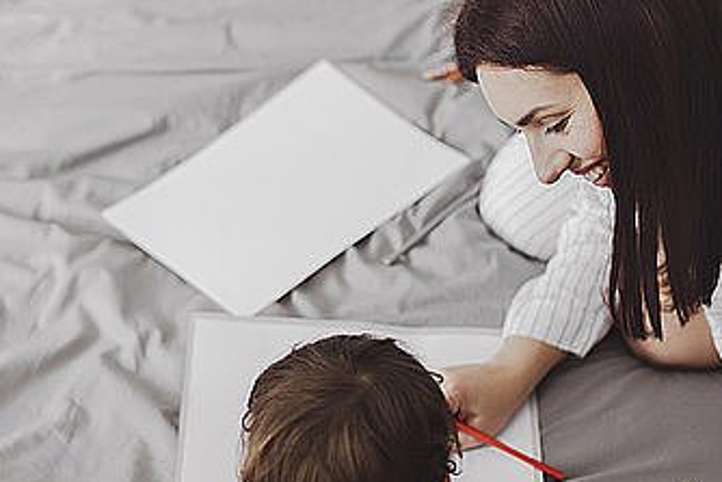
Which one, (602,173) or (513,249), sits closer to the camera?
(602,173)

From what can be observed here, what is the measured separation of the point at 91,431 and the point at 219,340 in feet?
0.50

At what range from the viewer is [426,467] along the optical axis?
35.4 inches

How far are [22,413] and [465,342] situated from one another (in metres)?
0.42

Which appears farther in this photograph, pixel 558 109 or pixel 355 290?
pixel 355 290

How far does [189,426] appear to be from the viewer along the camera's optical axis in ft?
3.87

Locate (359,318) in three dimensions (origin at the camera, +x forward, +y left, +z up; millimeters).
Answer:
(1276, 1, -76)

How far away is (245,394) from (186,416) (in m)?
0.06

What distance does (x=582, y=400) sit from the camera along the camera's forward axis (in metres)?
1.22

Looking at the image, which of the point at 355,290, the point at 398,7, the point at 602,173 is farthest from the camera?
the point at 398,7

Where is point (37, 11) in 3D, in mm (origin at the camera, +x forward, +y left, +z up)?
(1538, 382, 271)

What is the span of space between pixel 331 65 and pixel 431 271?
315 mm

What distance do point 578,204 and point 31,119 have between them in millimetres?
597

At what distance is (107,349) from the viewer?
4.02 feet

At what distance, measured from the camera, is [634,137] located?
1030 millimetres

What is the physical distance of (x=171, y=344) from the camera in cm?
124

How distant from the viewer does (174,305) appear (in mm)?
1278

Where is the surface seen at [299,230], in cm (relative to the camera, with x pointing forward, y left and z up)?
(135, 6, 1)

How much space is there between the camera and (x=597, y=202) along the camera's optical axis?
1277 millimetres

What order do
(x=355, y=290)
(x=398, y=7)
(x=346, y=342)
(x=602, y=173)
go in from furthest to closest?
(x=398, y=7), (x=355, y=290), (x=602, y=173), (x=346, y=342)

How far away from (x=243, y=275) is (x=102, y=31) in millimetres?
393

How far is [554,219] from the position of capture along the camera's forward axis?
1.31 meters

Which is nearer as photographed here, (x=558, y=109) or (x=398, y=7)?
(x=558, y=109)
